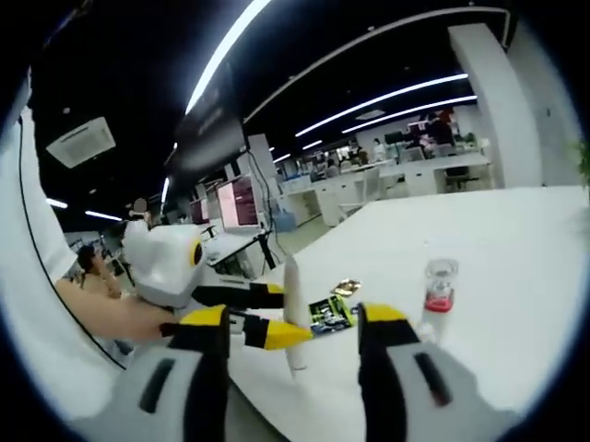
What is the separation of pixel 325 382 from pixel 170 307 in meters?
0.250

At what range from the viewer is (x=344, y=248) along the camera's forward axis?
0.690m

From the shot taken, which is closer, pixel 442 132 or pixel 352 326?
pixel 352 326

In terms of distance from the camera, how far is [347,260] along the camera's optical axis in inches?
23.53

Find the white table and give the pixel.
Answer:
(516, 239)

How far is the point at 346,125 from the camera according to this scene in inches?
195.94

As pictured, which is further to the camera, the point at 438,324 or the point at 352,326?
the point at 352,326

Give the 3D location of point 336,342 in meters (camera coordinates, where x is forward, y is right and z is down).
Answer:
(0.299, 0.079, 0.225)

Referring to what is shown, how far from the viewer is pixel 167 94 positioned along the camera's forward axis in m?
1.750

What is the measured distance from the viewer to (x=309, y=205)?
13.454 feet

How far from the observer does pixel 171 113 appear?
2.217m

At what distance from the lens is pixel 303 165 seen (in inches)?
202.91

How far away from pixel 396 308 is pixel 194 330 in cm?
37.5

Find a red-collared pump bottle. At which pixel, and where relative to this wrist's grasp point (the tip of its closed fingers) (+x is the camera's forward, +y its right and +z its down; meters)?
[437,290], offset (0.029, 0.146, 0.022)

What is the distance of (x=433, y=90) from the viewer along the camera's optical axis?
129.46 inches

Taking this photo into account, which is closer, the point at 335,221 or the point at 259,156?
the point at 335,221

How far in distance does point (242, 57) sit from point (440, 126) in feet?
12.922

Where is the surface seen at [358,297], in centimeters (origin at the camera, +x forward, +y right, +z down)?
(40.3, 14.9, 18.0)

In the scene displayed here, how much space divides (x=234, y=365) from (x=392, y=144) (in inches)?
216.86
